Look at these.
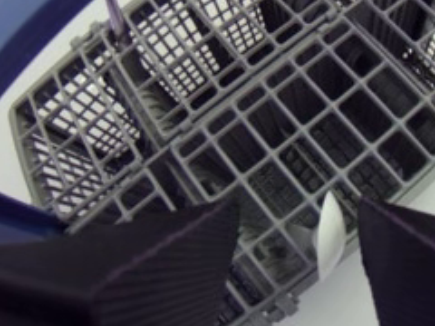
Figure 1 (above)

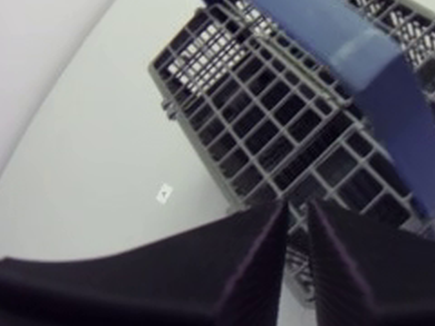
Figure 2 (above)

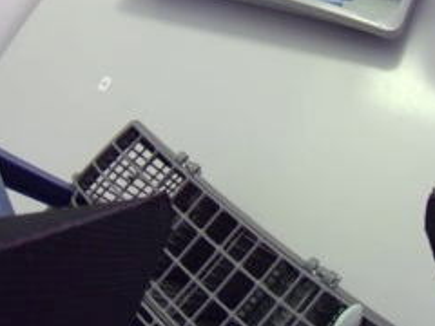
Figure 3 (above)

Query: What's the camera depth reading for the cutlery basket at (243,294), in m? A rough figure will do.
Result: 0.21 meters
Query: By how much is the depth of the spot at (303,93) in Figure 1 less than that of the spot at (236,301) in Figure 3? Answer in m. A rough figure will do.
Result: 0.05 meters
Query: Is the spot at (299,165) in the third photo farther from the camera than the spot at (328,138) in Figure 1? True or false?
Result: True
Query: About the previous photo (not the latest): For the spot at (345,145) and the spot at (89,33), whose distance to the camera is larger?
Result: The spot at (89,33)
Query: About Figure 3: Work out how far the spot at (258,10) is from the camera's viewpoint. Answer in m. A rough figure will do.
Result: 0.43 meters
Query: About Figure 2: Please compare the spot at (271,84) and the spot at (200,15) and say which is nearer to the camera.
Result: The spot at (271,84)
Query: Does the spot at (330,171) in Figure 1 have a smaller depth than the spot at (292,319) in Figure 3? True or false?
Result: True
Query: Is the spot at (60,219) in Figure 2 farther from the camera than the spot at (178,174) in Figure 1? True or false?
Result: True
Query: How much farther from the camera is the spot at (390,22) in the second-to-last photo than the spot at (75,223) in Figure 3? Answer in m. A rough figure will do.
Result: 0.13 meters
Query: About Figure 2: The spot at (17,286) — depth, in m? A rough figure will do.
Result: 0.05 meters
